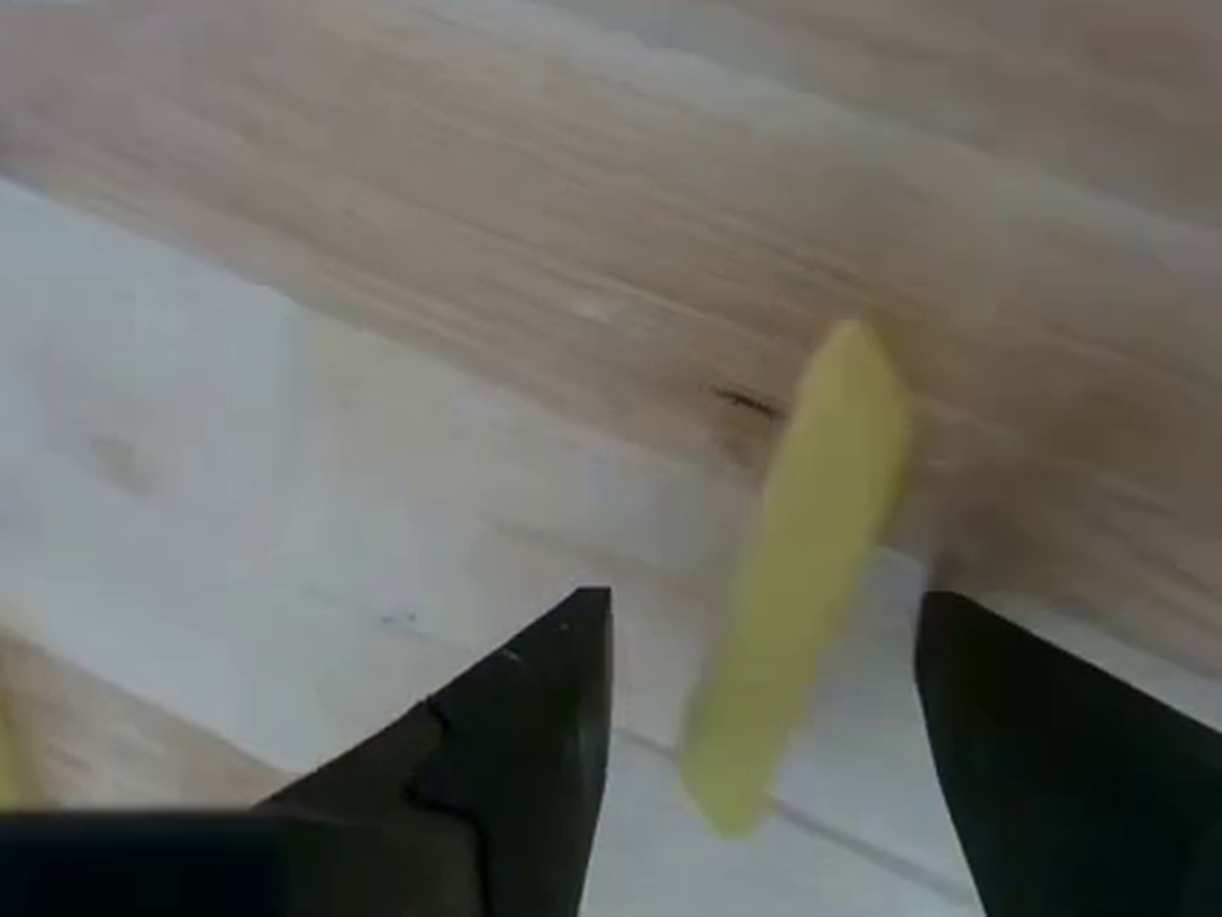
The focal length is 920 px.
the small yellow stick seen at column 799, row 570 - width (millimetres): 15
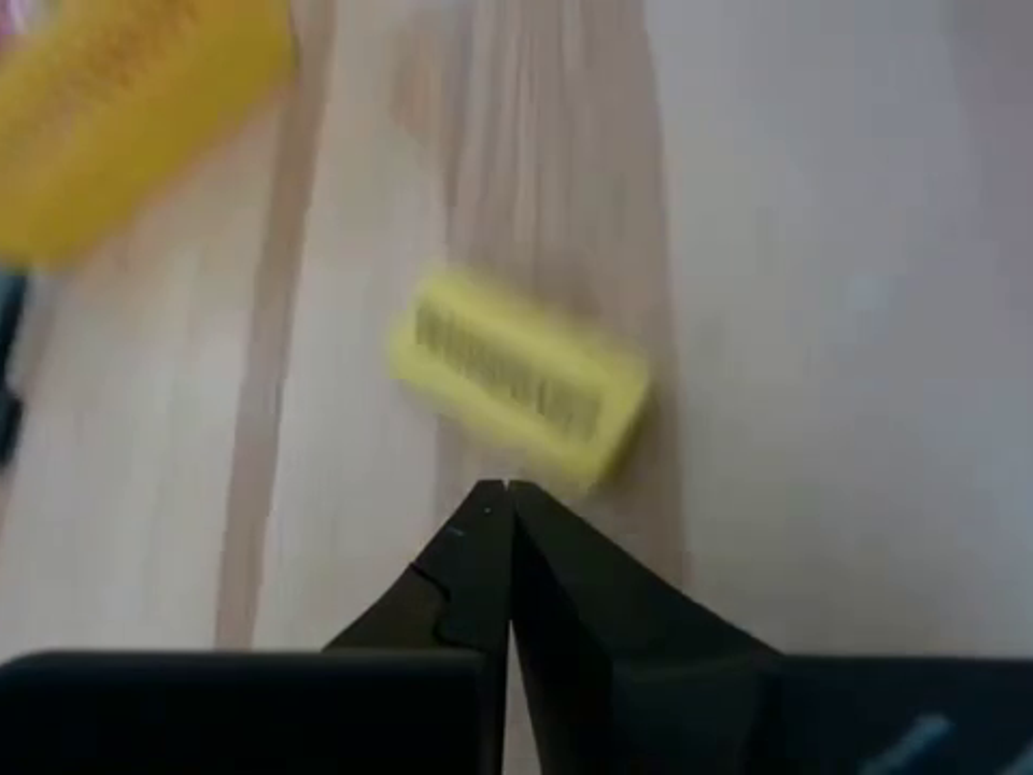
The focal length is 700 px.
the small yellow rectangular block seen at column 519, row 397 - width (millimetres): 23
